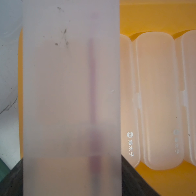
Depth estimate for the spot at pixel (x=151, y=169), please.
A: 41.1 cm B: 21.5 cm
-> B
How far away does the spot at pixel (x=181, y=42) sit from the point where this was shot?
A: 22.0 cm B: 11.1 cm
-> A
What's farther from the viewpoint: the spot at pixel (x=77, y=44) or the spot at pixel (x=6, y=42)?
A: the spot at pixel (x=6, y=42) B: the spot at pixel (x=77, y=44)
-> A
How far is the spot at pixel (x=105, y=36) from where the picture was taken?
A: 7.9 cm B: 3.6 cm
-> A
Give me the range from the camera to the spot at pixel (x=165, y=131).
A: 10.6 cm B: 21.2 cm C: 30.1 cm D: 15.0 cm
-> B
How far do you reckon the spot at pixel (x=151, y=169) is from the spot at pixel (x=6, y=42)?
A: 20.1 cm B: 57.2 cm C: 33.9 cm
-> C
